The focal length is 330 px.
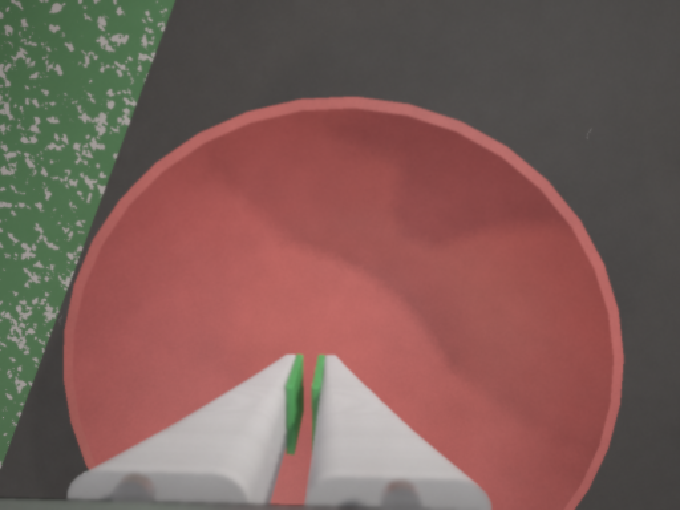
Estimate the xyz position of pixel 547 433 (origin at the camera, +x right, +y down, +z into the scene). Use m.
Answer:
(0.074, 0.064, 0.120)

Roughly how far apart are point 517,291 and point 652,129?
87 mm

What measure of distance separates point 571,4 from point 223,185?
14.6 centimetres

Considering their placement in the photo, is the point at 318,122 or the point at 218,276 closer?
the point at 318,122

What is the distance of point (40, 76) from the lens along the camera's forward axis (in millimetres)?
134

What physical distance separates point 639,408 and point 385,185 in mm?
152

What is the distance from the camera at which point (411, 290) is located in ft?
0.453

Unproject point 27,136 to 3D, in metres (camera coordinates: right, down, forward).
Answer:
(-0.128, -0.049, 0.137)

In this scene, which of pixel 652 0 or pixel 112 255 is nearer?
pixel 112 255

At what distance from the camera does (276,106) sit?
3.70 inches

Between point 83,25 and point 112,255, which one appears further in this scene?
point 83,25

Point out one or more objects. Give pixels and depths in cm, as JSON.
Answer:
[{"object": "bowl", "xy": [361, 280], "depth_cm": 13.8}]

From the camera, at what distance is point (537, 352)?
0.123 meters

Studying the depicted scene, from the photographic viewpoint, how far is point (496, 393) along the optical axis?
0.437 ft

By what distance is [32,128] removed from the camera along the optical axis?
137 mm

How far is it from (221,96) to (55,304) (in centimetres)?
11.6

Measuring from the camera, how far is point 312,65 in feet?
0.428

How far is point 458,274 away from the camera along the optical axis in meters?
0.132
